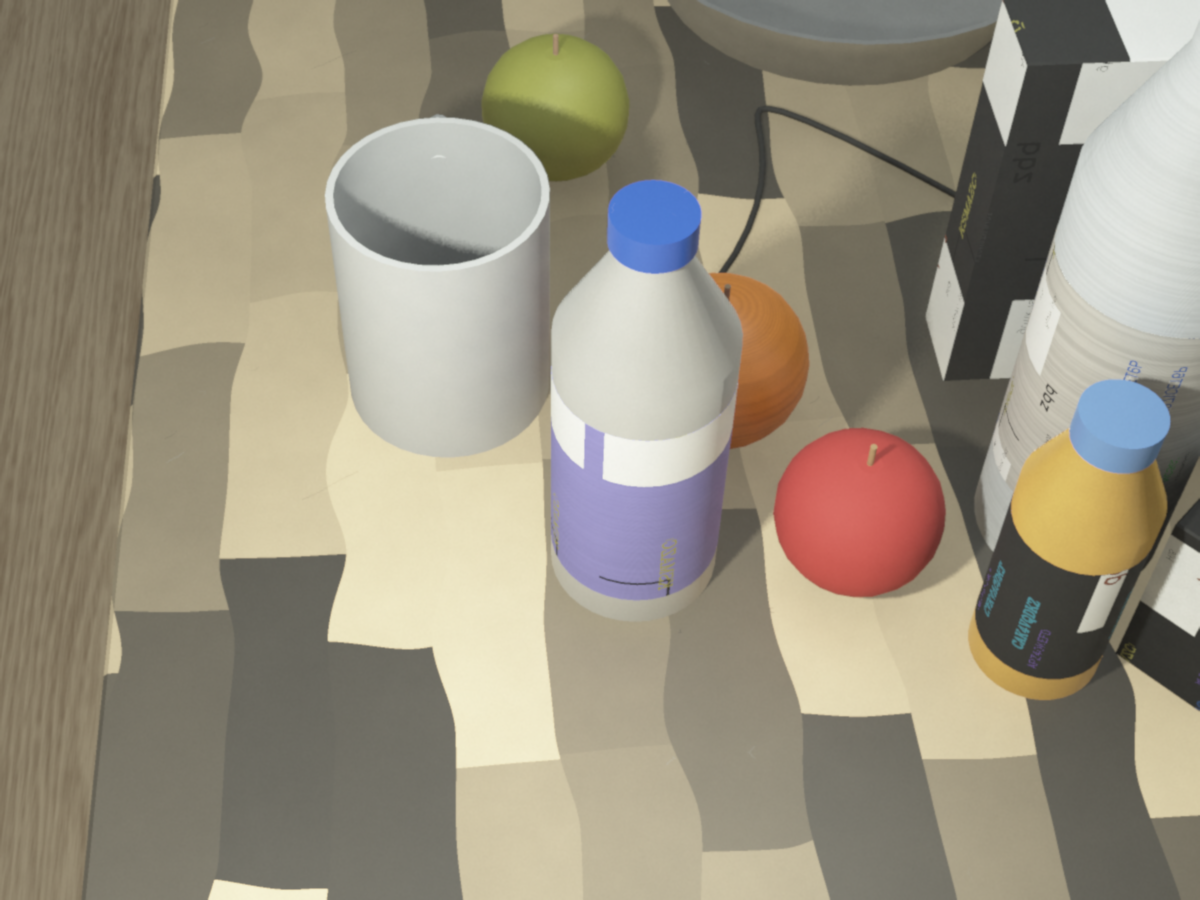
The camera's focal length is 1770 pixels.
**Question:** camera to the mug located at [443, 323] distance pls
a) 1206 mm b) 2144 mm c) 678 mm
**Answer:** c

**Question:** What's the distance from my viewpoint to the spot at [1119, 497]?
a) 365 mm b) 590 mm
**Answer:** b

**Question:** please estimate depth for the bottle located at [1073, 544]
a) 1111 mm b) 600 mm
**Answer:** b

